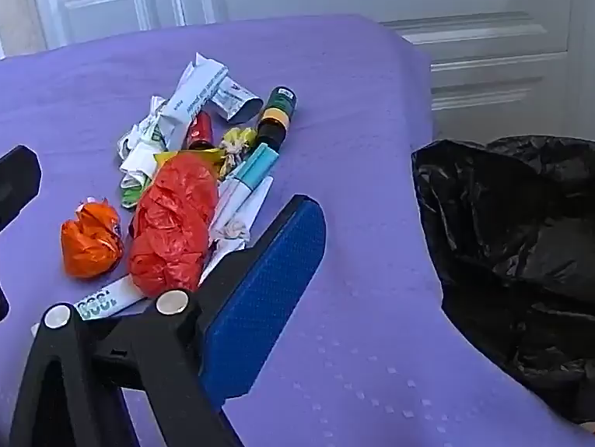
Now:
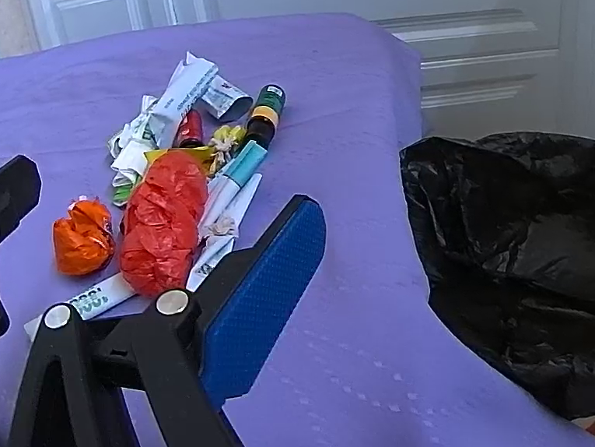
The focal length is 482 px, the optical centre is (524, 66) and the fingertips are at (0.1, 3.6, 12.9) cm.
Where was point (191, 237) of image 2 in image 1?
[202, 240]
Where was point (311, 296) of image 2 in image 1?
[320, 300]
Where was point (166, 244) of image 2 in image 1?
[177, 248]
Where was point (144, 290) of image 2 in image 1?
[152, 294]
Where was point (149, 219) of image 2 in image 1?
[160, 223]
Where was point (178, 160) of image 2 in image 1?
[188, 162]
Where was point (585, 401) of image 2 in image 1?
out of view
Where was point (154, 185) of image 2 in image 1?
[164, 188]
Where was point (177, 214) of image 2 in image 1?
[188, 218]
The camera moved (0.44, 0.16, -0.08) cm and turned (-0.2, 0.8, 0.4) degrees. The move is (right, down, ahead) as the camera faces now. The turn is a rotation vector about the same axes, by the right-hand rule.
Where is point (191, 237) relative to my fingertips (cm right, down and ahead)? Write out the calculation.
In image 1: (202, 240)
Lens distortion: too large to triangulate
Depth by eye ≈ 19.7 cm
Right of the camera ≈ -17.5 cm
Down from the camera ≈ 9.0 cm
From the fingertips = (right, down, depth) − fingertips = (-17.5, 9.0, 19.7) − (0.1, 3.6, 12.9) = (-17.6, 5.4, 6.8) cm
Would the fingertips close on that exact spot? no
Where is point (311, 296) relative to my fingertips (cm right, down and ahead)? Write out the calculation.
In image 1: (320, 300)
Lens distortion: too large to triangulate
Depth by eye ≈ 20.5 cm
Right of the camera ≈ -10.7 cm
Down from the camera ≈ 11.6 cm
From the fingertips = (right, down, depth) − fingertips = (-10.7, 11.6, 20.5) − (0.1, 3.6, 12.9) = (-10.8, 8.0, 7.6) cm
Would the fingertips close on that exact spot? no
